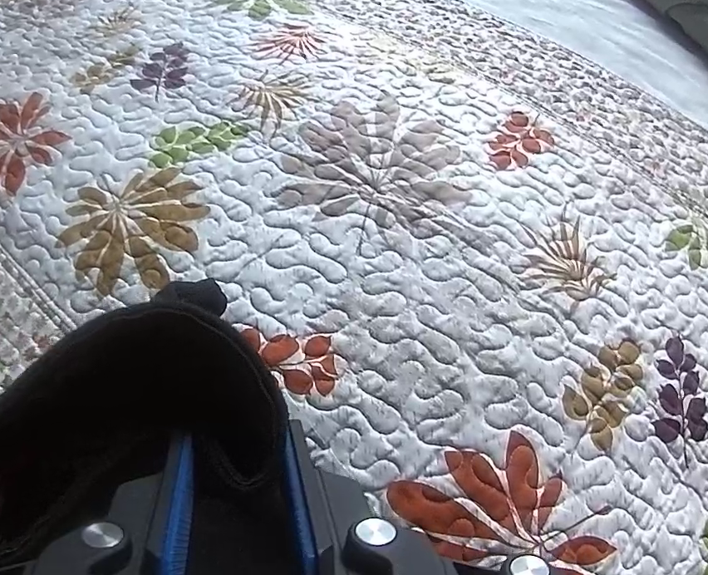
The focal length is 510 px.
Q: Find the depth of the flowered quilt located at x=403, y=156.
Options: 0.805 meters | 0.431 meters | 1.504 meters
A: 0.431 meters
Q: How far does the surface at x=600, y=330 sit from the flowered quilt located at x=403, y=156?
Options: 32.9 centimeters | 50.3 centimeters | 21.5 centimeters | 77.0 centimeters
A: 21.5 centimeters
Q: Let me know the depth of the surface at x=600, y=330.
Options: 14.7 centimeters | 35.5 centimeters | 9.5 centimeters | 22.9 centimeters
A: 35.5 centimeters
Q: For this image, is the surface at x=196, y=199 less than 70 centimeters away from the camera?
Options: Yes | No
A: Yes
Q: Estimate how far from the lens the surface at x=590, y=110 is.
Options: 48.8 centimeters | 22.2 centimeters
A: 48.8 centimeters
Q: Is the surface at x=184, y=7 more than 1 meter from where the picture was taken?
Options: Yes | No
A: No
